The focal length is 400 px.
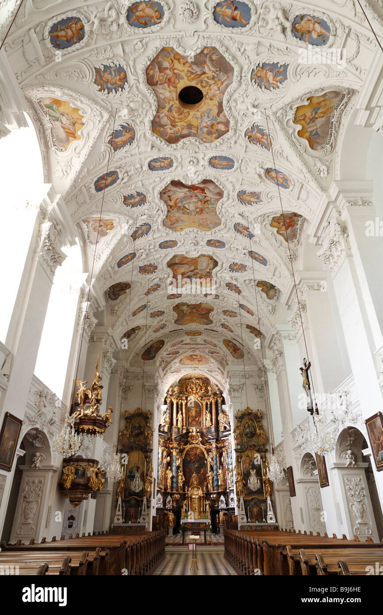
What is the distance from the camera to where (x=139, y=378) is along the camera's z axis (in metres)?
22.7

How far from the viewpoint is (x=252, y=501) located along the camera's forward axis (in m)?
19.4

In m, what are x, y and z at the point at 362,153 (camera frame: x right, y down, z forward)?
(4.03, -3.63, 9.48)

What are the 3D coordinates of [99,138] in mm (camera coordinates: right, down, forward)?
(-2265, -4175, 9945)

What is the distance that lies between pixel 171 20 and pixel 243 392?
704 inches

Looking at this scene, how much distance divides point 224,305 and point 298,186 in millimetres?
9394

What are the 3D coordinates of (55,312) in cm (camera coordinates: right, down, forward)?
(-432, 15, 1284)

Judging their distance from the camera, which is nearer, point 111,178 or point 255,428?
point 111,178

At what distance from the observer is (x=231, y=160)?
11.2 metres

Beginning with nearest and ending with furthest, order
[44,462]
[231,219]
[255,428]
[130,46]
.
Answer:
[130,46] < [44,462] < [231,219] < [255,428]

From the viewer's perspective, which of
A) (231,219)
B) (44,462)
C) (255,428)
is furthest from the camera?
(255,428)

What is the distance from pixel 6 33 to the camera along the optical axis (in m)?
6.44

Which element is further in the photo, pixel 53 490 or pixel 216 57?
pixel 53 490

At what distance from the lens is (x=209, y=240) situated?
1494cm

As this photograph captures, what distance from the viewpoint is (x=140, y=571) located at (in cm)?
821

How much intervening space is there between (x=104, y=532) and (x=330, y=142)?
51.4 ft

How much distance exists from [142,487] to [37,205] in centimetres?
1532

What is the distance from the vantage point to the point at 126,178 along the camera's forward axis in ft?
37.6

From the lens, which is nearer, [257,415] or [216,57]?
[216,57]

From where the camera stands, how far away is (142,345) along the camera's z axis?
21562 millimetres

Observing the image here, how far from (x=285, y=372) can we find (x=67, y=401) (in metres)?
8.53

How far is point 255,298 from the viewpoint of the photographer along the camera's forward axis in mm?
17219

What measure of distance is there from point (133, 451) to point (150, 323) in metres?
6.65
